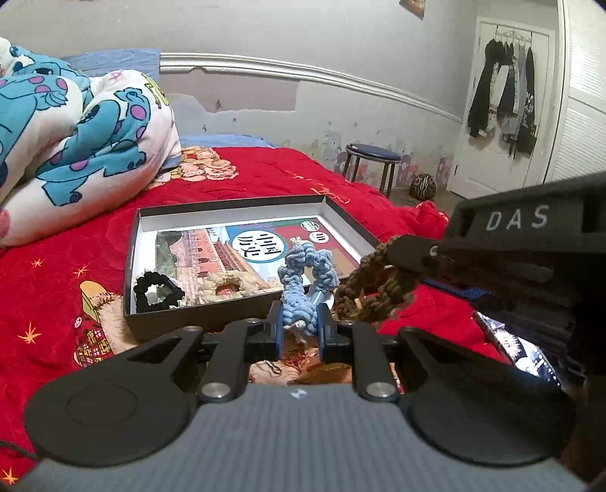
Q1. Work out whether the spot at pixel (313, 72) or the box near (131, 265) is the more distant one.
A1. the spot at pixel (313, 72)

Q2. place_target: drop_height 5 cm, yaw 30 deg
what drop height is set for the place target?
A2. 5 cm

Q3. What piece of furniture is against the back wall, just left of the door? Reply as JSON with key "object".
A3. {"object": "stool"}

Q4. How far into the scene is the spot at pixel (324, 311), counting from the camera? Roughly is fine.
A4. approximately 12 centimeters

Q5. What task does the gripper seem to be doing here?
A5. sorting scrunchies into a box

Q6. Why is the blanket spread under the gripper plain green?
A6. It isn't green; the blanket is red with gold star patterns.

